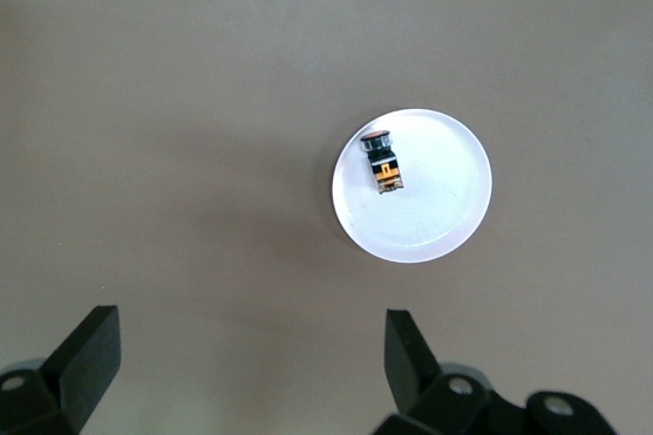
The distance between the lens and the white plate at [417, 223] is 22 in.
The TCP must translate sideways to align with the white plate at [417, 223], by 7 in to the right.
